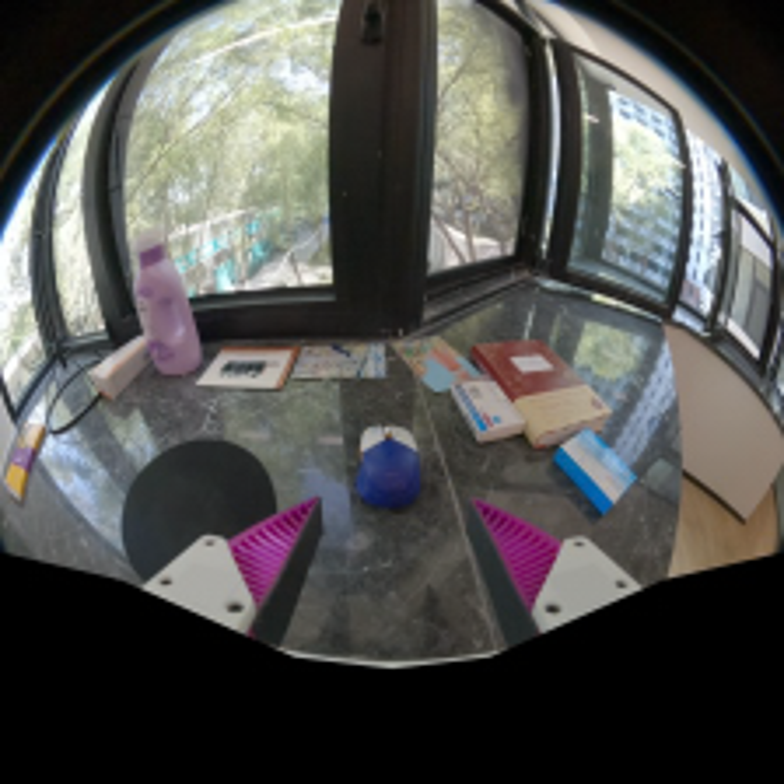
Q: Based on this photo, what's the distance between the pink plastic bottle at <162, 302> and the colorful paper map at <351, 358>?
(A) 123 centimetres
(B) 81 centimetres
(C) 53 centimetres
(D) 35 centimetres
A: D
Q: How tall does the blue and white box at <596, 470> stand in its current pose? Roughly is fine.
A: 3 centimetres
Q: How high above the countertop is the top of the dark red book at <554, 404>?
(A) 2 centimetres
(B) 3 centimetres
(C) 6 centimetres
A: B
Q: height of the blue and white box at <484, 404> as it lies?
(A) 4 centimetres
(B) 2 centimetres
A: B
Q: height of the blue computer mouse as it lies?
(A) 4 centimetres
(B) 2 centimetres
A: A
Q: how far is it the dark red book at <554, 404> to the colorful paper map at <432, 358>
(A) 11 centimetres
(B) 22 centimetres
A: B
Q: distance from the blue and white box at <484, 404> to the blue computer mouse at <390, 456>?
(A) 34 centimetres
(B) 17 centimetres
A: B
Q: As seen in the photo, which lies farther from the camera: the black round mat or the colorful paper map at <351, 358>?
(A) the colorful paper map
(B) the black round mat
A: A
